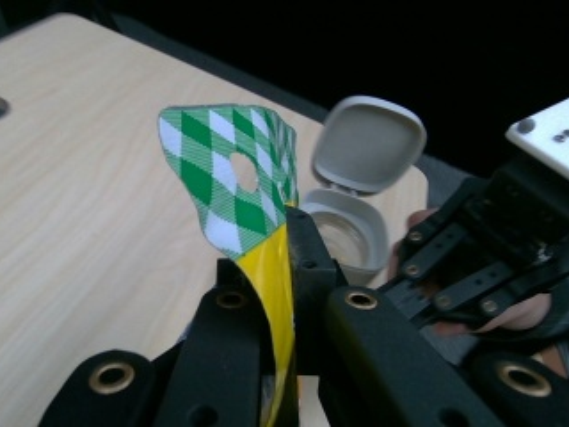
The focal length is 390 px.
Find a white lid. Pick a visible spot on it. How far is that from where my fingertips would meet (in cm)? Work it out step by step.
Where the fingertips would meet: pixel (271, 239), depth ≈ 11.4 cm
White lid: pixel (372, 137), depth ≈ 29.6 cm
Forward = object depth - fingertip depth = 29.6 - 11.4 = 18.2 cm
Right of the fingertips ≈ 9.3 cm
Down from the fingertips ≈ -6.6 cm
Straight-line distance = √(forward² + right² + down²) = √(18.2² + 9.3² + (-6.6)²) = 21.5 cm
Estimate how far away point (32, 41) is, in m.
0.521
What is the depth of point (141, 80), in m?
0.523
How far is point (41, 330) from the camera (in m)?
0.293
